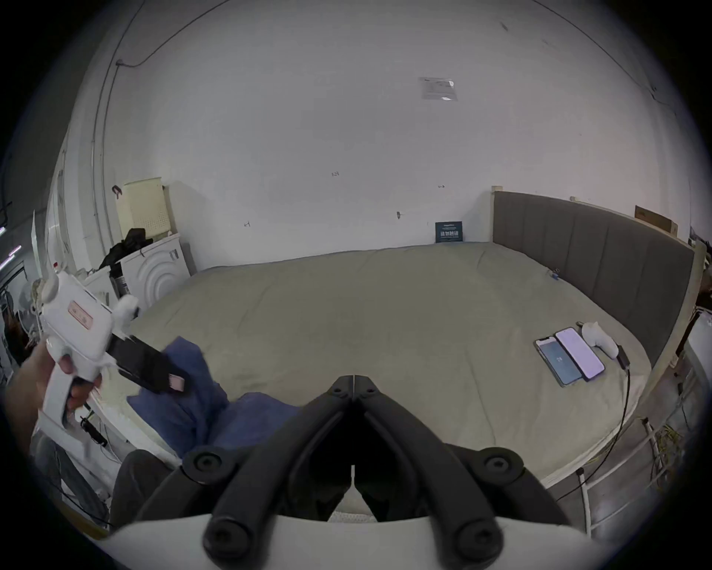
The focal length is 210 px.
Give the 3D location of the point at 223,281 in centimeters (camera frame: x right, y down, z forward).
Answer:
(-72.2, -2.0, 100.0)

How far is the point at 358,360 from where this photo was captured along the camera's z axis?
429 mm

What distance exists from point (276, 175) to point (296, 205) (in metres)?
0.232

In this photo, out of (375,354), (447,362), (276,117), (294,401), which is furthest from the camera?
(276,117)

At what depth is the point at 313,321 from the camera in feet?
1.912

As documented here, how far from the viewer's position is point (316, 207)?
118.2 centimetres

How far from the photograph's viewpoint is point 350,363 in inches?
16.59

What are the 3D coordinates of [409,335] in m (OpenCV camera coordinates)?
(0.126, 0.118, 0.477)

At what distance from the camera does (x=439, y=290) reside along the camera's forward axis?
2.126 ft

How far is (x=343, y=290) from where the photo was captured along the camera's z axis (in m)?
0.741

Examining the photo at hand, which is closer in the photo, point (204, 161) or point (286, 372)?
point (286, 372)

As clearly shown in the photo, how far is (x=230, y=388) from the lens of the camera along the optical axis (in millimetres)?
369

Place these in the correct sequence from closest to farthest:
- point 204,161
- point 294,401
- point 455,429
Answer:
point 455,429, point 294,401, point 204,161

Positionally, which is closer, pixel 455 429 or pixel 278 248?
pixel 455 429

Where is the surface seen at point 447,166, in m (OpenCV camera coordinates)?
(0.532, -0.693, 1.026)

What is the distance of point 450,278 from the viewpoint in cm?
71.3

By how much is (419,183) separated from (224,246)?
4.491 feet

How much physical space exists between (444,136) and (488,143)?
302 millimetres

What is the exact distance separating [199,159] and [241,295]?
1.159 m

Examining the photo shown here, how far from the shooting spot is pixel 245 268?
47.13 inches

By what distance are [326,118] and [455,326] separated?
122.7 cm

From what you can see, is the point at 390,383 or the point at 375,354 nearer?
the point at 390,383

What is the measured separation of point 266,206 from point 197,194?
2.017ft
